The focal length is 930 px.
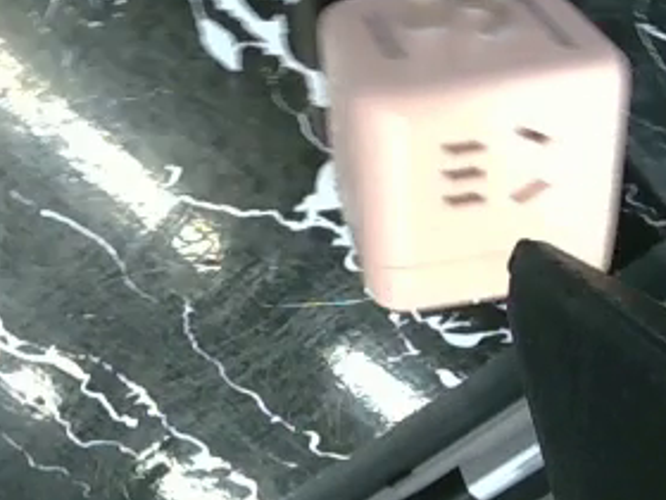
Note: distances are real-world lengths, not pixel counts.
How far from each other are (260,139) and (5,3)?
0.075m

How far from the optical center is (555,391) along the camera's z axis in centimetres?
13.4

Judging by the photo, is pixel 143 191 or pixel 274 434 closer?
pixel 143 191

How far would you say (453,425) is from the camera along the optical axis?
1.084 ft

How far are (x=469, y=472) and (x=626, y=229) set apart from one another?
10.8 cm

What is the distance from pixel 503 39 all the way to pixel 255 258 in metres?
0.107

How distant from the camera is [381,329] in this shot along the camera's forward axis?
0.967 feet

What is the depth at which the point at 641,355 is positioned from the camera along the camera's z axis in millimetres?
105

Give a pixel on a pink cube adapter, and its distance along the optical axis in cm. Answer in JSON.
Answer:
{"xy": [479, 148], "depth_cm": 19.4}

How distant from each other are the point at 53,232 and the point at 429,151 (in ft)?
0.383

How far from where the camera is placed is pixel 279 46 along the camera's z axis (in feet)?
0.770

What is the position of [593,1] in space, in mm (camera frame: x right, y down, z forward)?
(67, -65, 242)

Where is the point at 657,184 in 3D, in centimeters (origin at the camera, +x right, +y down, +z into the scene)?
(9.4, -2.0, 28.0)

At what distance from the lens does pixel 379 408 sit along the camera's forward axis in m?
0.315

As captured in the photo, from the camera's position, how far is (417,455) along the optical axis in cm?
33.5

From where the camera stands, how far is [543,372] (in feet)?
0.457

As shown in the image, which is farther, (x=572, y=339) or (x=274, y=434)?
(x=274, y=434)

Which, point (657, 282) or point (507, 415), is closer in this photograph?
point (657, 282)
